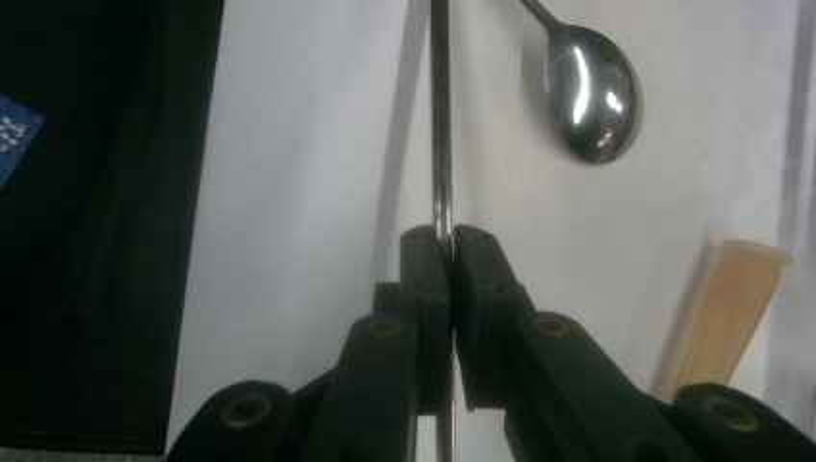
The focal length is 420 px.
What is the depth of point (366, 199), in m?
0.15
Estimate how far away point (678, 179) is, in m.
0.16
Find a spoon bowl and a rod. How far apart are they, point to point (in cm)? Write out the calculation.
Spoon bowl: at (589, 91), depth ≈ 14.9 cm
Rod: at (439, 116), depth ≈ 14.6 cm
Offset in the image plane ≈ 5.5 cm
Depth offset = 14.9 - 14.6 = 0.3 cm
Total distance = sqrt(offset in the image plane^2 + depth offset^2) = sqrt(5.5^2 + 0.3^2) = 5.5 cm
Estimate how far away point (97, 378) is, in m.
0.25
